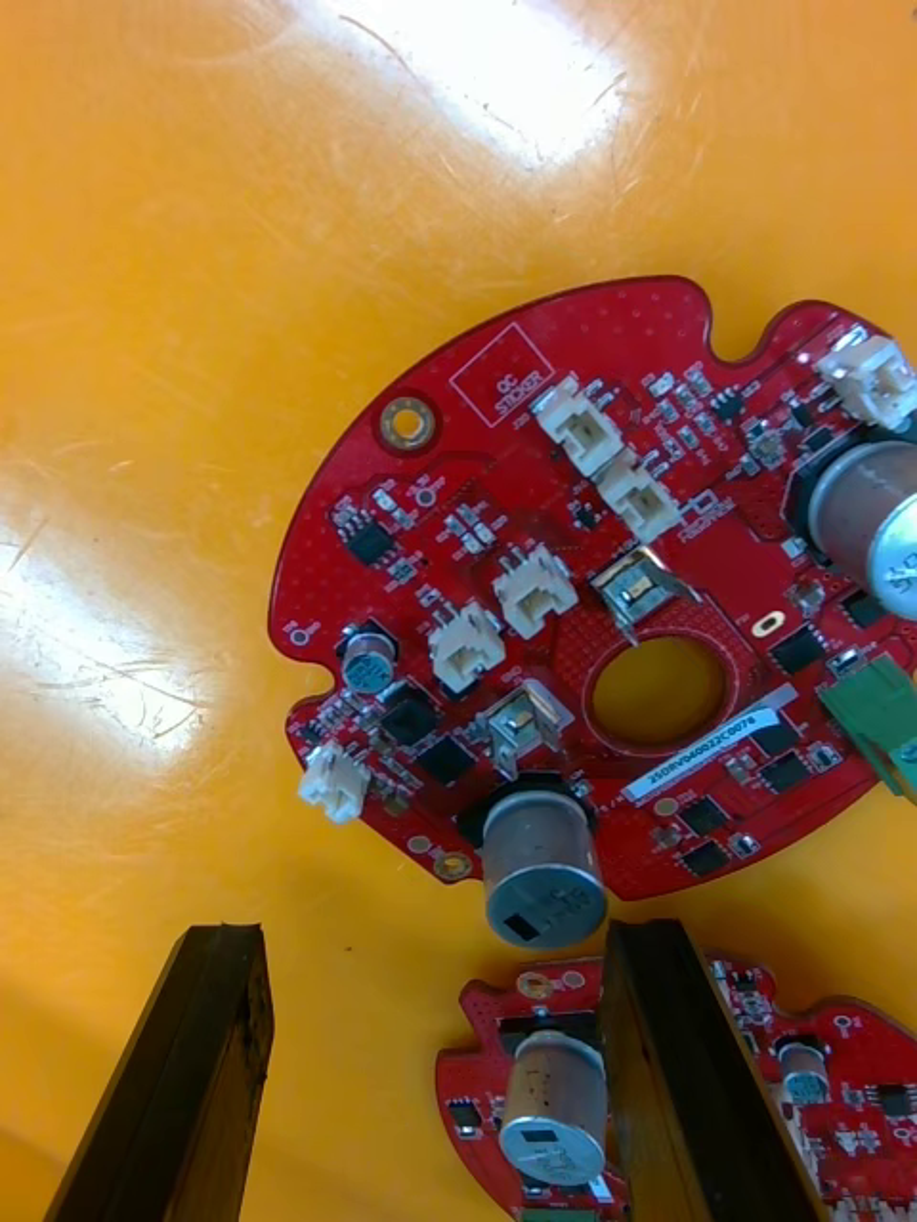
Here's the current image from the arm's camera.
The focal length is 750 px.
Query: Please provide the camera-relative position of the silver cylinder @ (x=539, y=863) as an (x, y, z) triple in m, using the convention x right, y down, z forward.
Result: (0.013, 0.035, 0.096)
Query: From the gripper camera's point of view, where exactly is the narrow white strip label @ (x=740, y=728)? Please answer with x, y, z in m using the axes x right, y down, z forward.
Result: (0.042, 0.019, 0.105)
